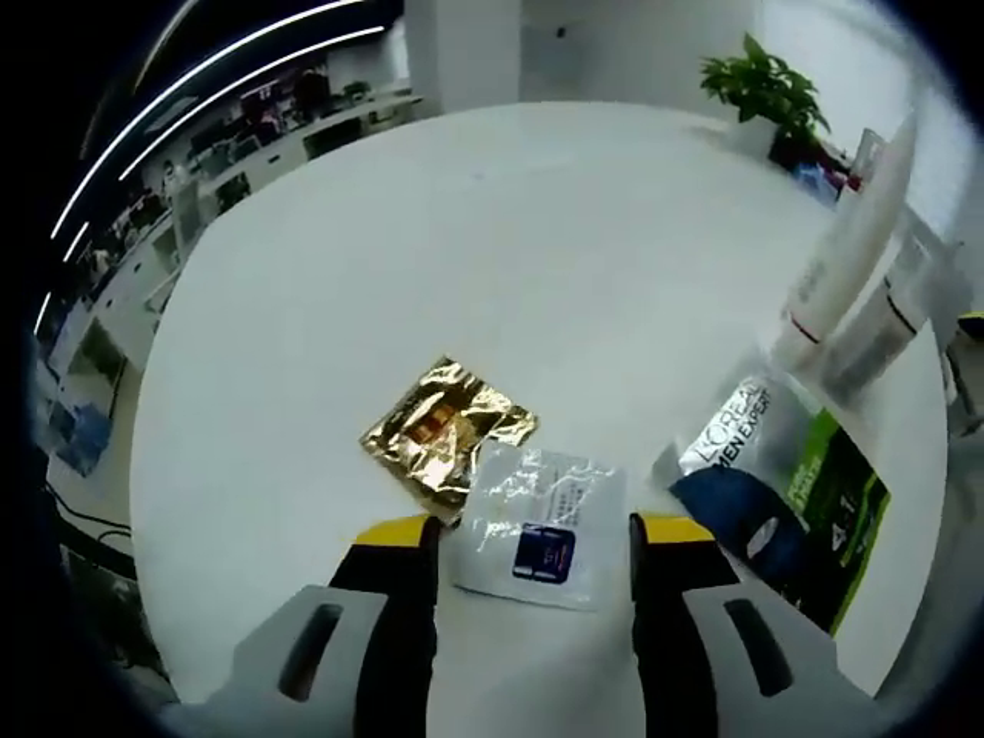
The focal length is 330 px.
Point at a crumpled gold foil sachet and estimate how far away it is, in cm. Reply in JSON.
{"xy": [446, 434], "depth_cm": 14.4}
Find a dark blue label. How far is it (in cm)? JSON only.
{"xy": [545, 557], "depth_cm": 11.3}
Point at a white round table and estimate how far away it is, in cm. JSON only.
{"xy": [508, 262], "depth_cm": 21.5}
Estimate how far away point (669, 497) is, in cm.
12.3
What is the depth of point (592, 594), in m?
0.104
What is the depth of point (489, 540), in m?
0.118
